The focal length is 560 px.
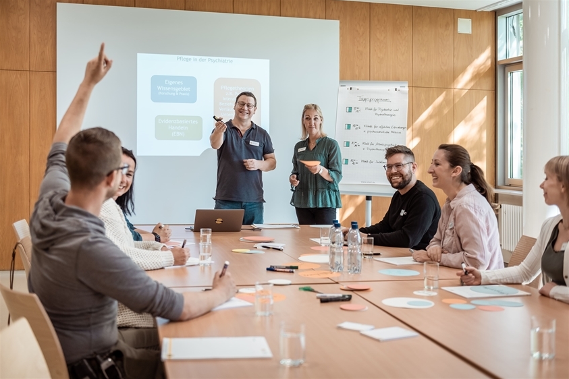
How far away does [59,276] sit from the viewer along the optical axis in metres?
1.66

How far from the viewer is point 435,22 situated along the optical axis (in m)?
7.32

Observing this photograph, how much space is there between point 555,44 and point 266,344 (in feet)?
13.1

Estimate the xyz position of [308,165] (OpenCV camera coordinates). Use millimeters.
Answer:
(215, -218, 5090)

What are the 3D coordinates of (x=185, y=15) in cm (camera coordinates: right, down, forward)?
(-113, -201, 643)

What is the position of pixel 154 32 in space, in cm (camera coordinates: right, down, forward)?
(-147, -179, 634)

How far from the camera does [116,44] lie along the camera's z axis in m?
6.25

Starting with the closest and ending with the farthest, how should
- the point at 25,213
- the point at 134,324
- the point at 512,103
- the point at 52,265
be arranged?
the point at 52,265, the point at 134,324, the point at 25,213, the point at 512,103

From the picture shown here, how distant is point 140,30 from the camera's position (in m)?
6.31

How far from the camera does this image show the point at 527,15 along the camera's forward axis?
15.3 ft

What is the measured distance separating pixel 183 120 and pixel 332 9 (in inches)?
92.0

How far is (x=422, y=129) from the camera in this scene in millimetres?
7316

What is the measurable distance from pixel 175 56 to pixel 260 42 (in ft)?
3.34

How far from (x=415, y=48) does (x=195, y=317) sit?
6.19 m

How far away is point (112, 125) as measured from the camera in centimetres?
627

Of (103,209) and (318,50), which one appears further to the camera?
(318,50)

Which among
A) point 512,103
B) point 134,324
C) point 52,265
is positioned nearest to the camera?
point 52,265

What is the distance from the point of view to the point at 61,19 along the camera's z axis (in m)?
6.09

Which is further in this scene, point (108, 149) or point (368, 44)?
point (368, 44)

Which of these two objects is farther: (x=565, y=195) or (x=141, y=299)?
(x=565, y=195)

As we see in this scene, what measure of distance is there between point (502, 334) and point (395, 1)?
19.9ft

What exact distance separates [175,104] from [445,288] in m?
4.68

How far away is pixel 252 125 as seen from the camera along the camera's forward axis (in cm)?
538
